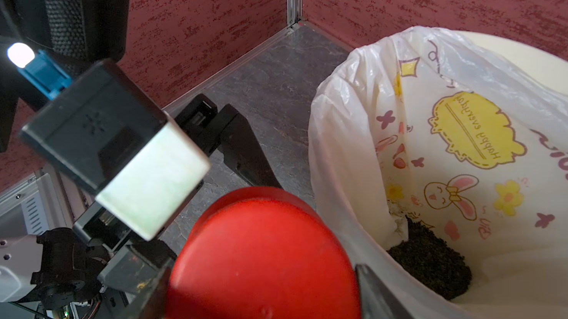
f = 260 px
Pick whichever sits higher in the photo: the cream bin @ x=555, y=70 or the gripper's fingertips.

the cream bin @ x=555, y=70

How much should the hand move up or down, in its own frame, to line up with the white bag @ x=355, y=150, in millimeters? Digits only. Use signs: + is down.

34

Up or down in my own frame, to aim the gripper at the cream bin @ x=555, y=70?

up

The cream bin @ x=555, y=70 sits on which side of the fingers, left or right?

right

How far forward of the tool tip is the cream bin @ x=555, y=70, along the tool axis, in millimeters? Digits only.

182

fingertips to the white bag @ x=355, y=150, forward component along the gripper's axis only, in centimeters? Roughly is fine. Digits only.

16

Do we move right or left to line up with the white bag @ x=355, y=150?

right

